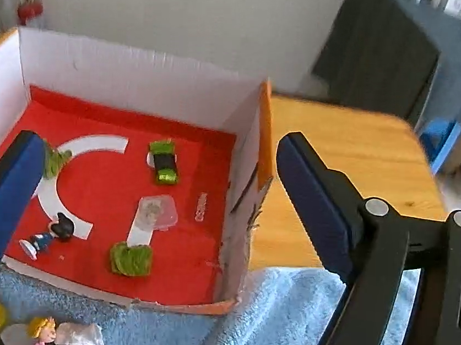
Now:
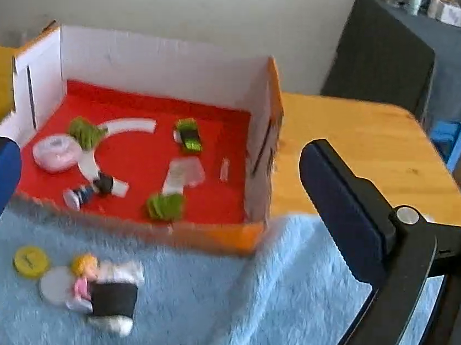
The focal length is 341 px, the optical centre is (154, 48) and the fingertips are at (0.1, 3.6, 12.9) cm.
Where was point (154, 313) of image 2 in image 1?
out of view
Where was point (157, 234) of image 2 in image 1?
[119, 303]
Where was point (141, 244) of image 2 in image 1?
[101, 308]
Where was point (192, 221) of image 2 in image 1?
[158, 293]
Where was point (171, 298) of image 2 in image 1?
out of view
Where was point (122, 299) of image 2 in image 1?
out of view
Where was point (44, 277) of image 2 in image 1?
[4, 332]
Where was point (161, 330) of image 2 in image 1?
out of view
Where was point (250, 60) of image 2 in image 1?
[239, 81]
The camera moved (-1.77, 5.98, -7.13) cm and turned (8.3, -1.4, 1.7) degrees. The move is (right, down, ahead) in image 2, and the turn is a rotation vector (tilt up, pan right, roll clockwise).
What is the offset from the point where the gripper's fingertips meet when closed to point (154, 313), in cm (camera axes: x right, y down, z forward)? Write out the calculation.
Same point in image 1: out of view, so can't triangulate
Depth ≈ 19.5 cm
Right of the camera ≈ 0.0 cm
Down from the camera ≈ 19.6 cm
Offset = (right, down, depth) - fingertips = (0.0, 19.6, 19.5) - (0.1, 3.6, 12.9) = (-0.1, 16.0, 6.6) cm
Between the fingers? no
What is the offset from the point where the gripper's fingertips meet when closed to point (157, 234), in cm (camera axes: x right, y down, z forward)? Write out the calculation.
Same point in image 1: (119, 303)
Lens distortion: too large to triangulate
Depth ≈ 23.6 cm
Right of the camera ≈ 0.3 cm
Down from the camera ≈ 14.4 cm
Offset = (right, down, depth) - fingertips = (0.3, 14.4, 23.6) - (0.1, 3.6, 12.9) = (0.2, 10.8, 10.7) cm
Between the fingers? no
